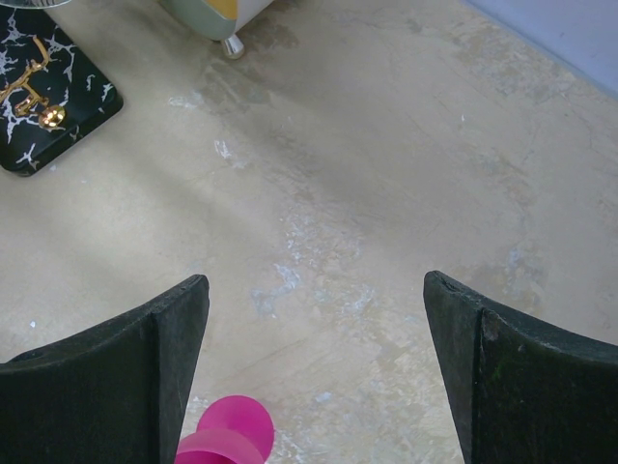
1. From the camera, how far is the spot at (458, 140)?
447 mm
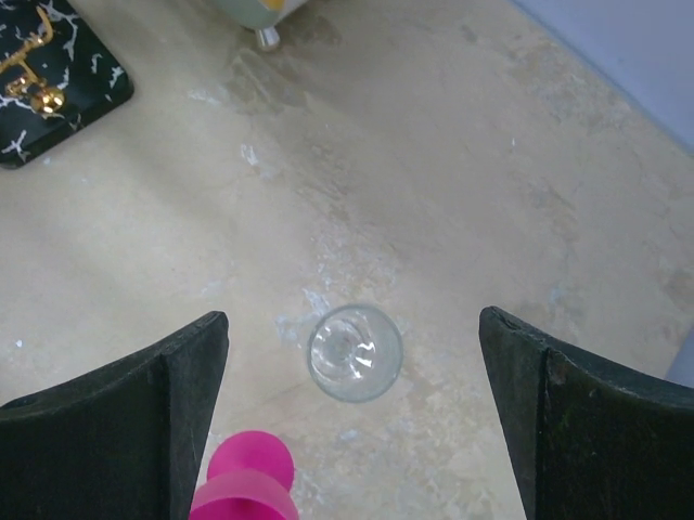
2. From the camera, how far is the spot at (288, 364)?
396 mm
